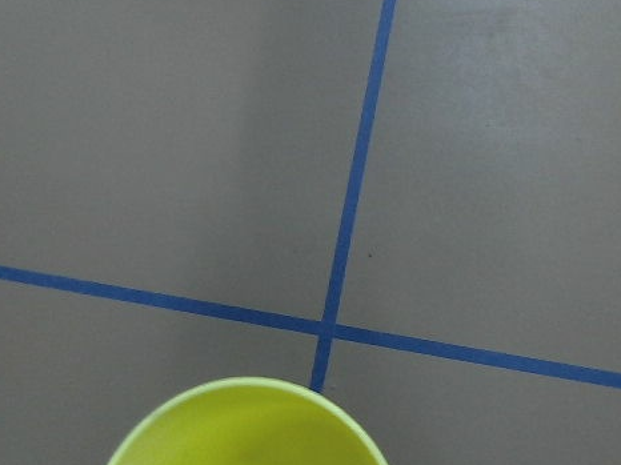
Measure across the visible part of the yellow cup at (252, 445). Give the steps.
Physical span ≈ 7.5 cm
Edge pixels: (121, 445), (375, 445)
Span in pixels = 375 - 121 = 254 px
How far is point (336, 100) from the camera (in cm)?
47.2
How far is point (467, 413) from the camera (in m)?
0.423
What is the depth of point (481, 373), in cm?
42.8
